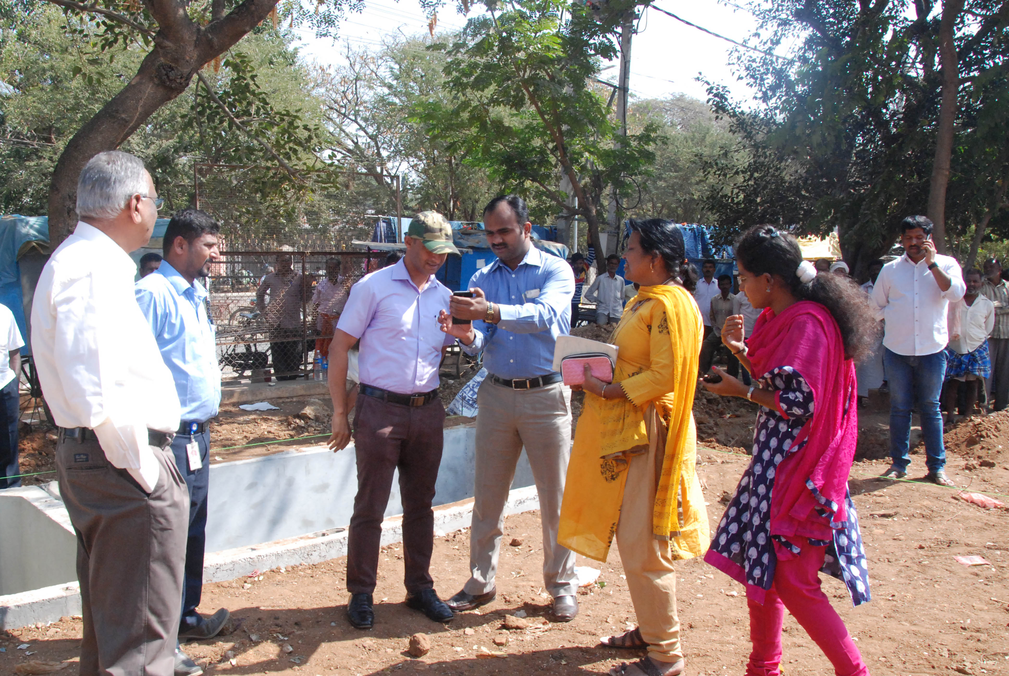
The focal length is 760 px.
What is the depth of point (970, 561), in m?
3.65
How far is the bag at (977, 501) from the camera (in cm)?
455.4
